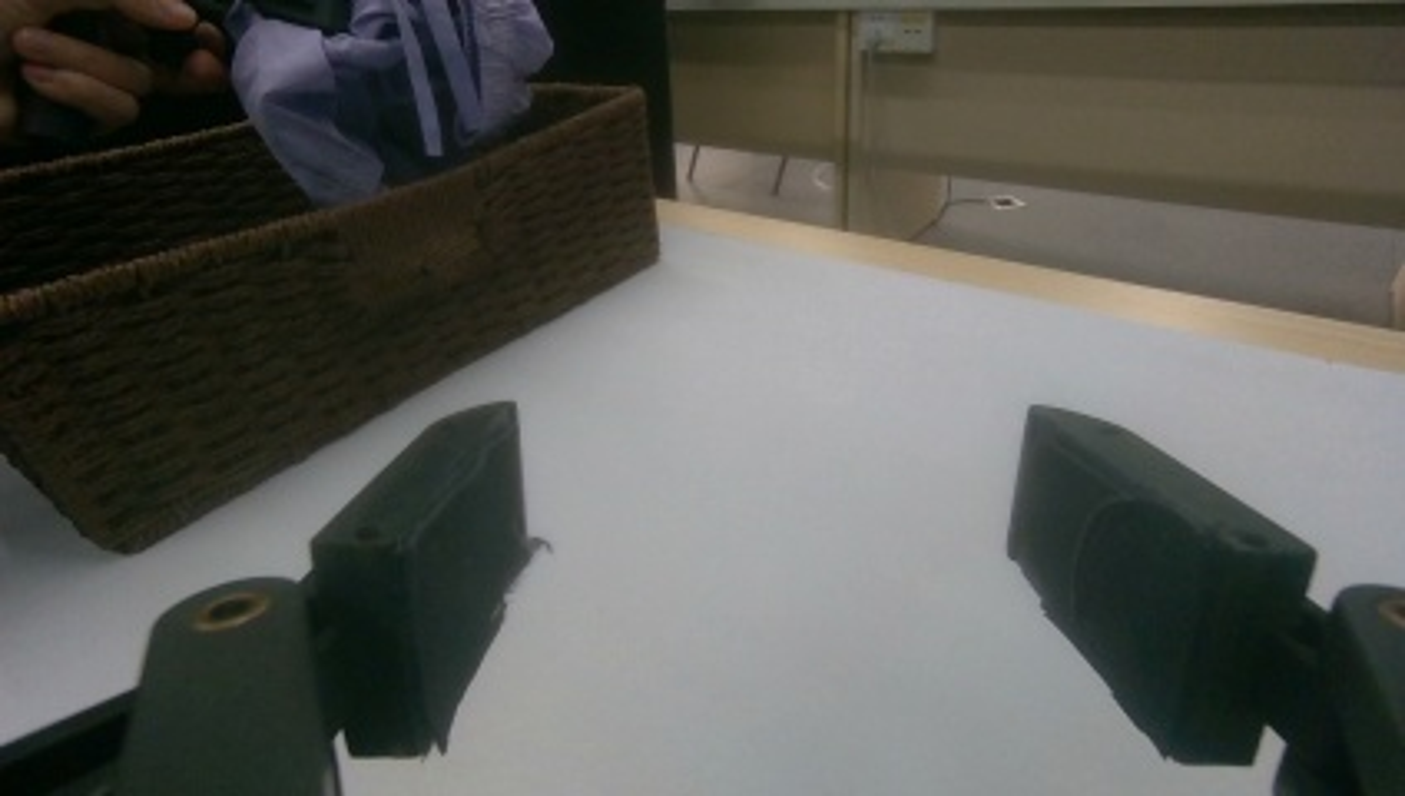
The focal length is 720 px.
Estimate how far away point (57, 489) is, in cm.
30.6
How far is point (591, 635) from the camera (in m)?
0.27
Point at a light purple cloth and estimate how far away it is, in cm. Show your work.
Pixel: (372, 101)
Endpoints: (243, 102), (528, 102)
Apparent size = 528 - 243 = 285 px
Real size: about 15.1 cm
Depth = focal length * real size / apparent size = 720 * 15.1 / 285 = 38.1 cm
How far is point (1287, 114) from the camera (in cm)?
135.4
